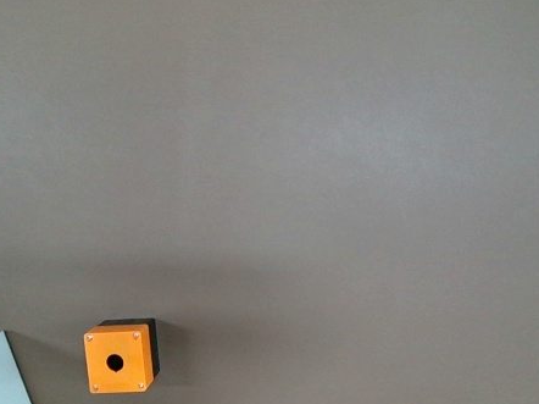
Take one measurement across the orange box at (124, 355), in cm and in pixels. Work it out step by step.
Real size: about 8.4 cm
Endpoints: (87, 359), (156, 353)
Size in the image = sqrt((156 - 87)^2 + (359 - 353)^2) = 69 px
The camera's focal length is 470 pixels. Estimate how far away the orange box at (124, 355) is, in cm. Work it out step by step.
Distance from the camera = focal length * real size / size in the image = 470 * 8.4 / 69 = 57.2 cm
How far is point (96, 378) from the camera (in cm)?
58.7
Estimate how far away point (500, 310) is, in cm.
62.3
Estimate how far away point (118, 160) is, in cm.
61.2
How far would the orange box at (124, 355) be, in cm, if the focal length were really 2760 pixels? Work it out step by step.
Distance from the camera = focal length * real size / size in the image = 2760 * 8.4 / 69 = 336.0 cm
